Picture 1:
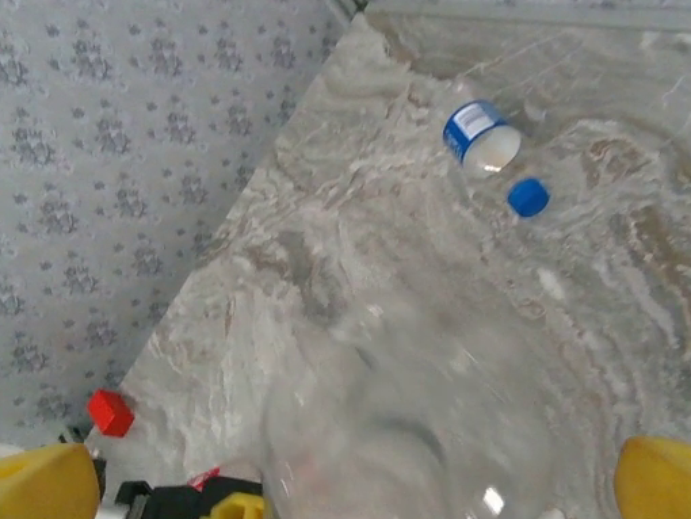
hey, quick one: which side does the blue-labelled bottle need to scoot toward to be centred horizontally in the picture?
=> left
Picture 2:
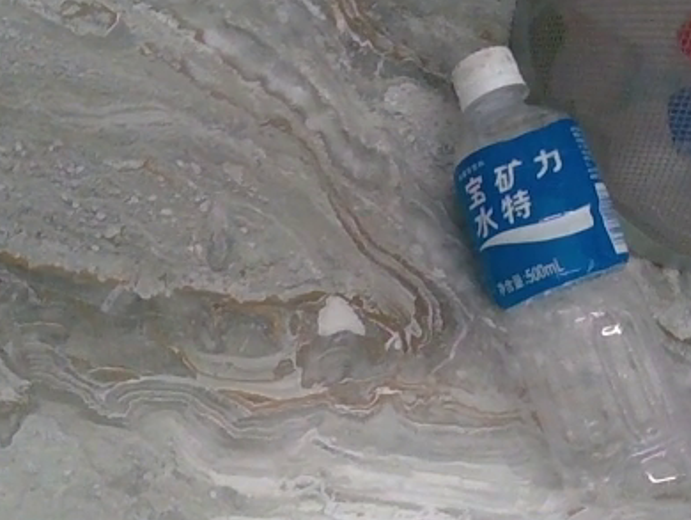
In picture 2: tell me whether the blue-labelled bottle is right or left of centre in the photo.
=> right
